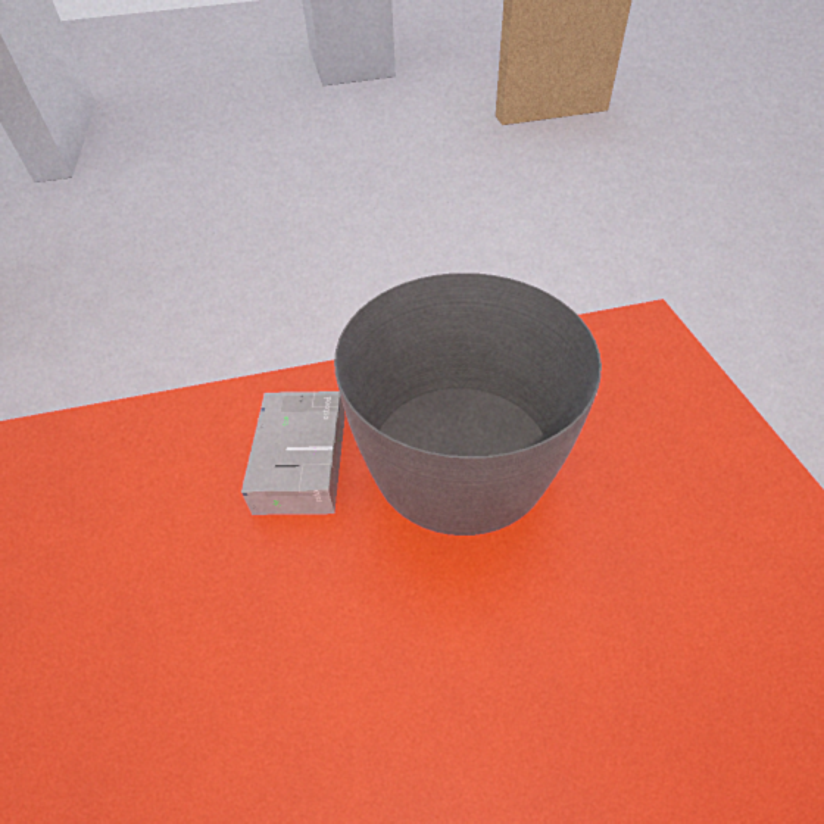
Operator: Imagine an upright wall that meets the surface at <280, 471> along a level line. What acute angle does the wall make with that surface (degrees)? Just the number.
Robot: 90
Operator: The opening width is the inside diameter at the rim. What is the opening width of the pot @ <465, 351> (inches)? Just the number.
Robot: 7.9
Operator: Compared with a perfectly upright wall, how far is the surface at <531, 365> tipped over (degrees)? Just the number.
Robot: 9
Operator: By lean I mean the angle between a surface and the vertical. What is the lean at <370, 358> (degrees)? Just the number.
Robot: 7
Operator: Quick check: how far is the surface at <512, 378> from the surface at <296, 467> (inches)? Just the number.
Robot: 9.0
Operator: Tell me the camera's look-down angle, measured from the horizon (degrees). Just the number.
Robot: 49
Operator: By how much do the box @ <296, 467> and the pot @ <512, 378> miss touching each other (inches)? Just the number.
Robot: 0.9
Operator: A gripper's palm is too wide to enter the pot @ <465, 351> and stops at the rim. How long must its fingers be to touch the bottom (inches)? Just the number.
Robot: 5.2
